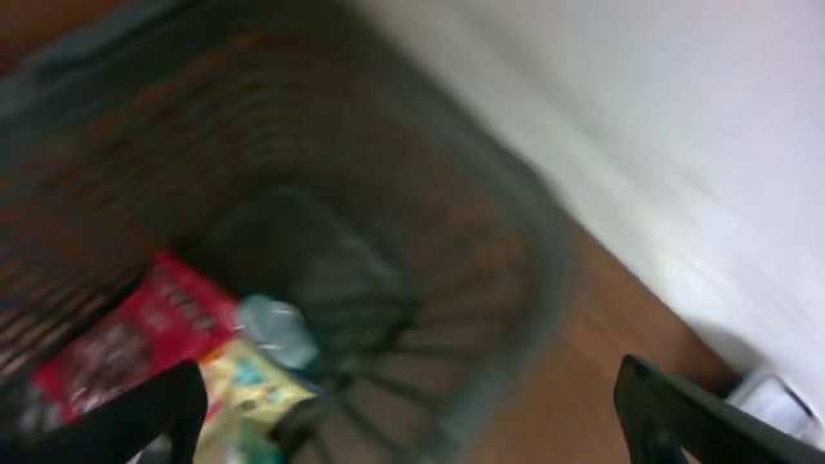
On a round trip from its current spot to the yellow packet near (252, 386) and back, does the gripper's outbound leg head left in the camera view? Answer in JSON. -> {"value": "yes"}
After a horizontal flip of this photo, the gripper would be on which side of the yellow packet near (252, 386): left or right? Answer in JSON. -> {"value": "left"}
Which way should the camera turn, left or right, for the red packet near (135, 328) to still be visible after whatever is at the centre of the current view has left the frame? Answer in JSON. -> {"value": "left"}
